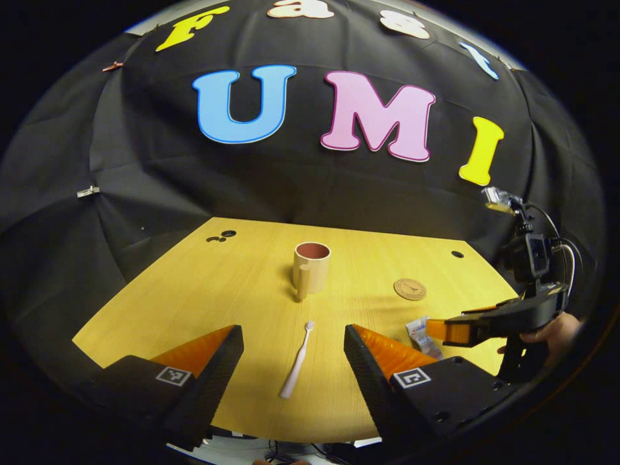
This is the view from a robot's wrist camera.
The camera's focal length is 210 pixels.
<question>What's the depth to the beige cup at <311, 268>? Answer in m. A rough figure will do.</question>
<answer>It's 0.40 m away.</answer>
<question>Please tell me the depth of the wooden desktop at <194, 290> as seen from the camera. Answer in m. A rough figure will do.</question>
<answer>It's 0.39 m away.</answer>
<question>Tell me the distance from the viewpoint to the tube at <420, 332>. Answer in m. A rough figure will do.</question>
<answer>0.27 m from the camera.</answer>
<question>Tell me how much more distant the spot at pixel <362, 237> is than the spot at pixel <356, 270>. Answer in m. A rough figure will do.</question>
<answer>Close to 0.19 m.</answer>
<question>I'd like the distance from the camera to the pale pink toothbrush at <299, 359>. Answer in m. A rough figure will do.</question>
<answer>Estimated at 0.27 m.</answer>
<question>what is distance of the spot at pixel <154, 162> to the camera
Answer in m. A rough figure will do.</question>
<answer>About 0.55 m.</answer>
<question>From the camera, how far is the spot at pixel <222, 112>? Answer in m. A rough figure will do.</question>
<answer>Depth: 0.48 m.</answer>
